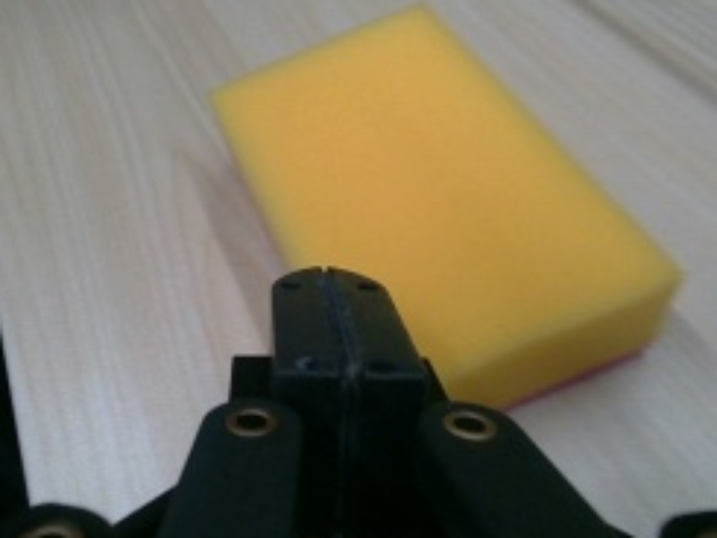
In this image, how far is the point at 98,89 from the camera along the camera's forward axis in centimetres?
23.4

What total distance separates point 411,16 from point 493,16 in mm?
55

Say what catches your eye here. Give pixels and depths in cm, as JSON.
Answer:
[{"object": "sponge", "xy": [437, 191], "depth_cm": 15.4}]

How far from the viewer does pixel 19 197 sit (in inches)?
8.13

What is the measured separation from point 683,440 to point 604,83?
0.369ft

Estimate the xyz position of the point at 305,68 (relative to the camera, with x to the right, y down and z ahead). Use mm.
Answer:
(-16, -58, 183)

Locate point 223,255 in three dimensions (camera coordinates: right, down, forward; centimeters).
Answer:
(-4.0, -0.4, 18.6)

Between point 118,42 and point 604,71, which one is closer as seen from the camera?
point 604,71

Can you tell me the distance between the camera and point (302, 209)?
155mm

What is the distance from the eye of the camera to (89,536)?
5.4cm

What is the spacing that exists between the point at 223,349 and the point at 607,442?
9.4 cm

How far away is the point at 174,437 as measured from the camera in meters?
0.155

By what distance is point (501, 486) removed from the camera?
2.48 inches

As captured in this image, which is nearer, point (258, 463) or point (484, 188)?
point (258, 463)

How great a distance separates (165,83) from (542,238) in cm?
15.6

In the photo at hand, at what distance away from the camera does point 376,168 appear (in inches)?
6.29

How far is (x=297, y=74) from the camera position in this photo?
7.16 inches
